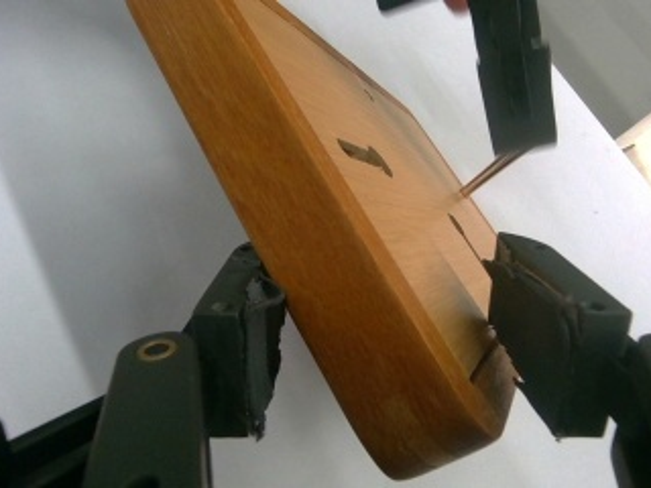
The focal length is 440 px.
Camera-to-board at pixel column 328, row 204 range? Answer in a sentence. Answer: The camera is 7.6 cm from the board at pixel column 328, row 204.
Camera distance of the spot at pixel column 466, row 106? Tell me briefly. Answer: About 30.9 cm from the camera.
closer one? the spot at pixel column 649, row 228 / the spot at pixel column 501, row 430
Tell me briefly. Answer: I'd say the spot at pixel column 501, row 430.
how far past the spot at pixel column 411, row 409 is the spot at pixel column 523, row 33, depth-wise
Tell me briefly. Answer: I'd say 7.0 cm.
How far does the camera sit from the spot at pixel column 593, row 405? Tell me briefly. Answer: The depth is 6.9 cm.
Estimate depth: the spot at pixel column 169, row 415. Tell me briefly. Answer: That's 5.6 cm.
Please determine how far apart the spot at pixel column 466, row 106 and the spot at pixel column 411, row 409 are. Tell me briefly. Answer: It's about 28.3 cm.
